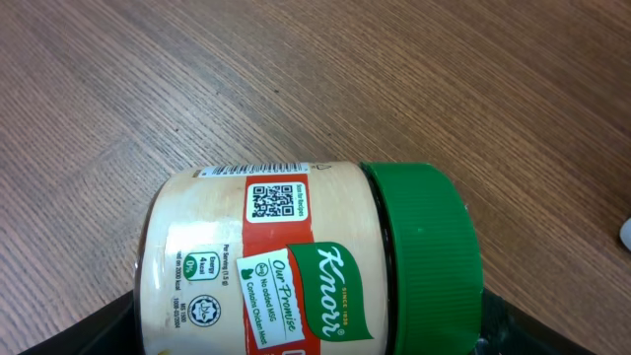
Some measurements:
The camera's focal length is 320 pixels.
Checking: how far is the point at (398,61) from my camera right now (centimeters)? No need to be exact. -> 18cm
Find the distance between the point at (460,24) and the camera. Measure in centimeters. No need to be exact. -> 20cm
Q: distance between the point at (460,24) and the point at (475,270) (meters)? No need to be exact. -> 0.18m
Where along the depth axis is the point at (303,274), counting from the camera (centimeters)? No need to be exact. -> 7cm
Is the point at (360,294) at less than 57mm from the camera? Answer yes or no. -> no
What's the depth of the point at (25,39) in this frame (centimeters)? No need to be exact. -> 17cm
